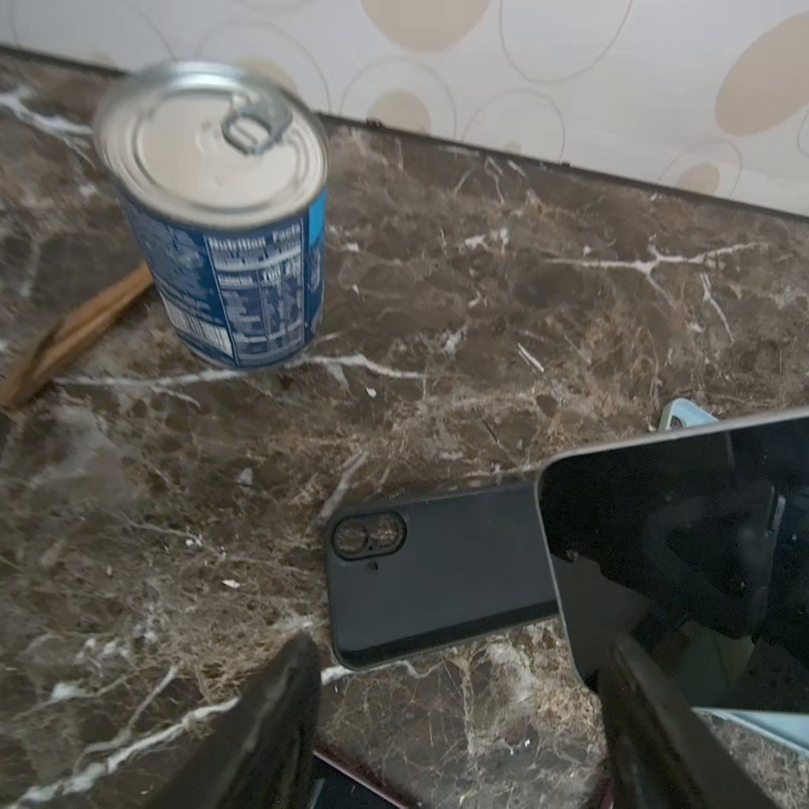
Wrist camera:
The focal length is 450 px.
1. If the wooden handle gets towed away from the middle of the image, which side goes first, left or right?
left
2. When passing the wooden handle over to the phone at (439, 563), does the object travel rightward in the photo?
yes
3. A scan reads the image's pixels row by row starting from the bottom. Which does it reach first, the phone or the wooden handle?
the phone
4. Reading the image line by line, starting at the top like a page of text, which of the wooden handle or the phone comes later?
the phone
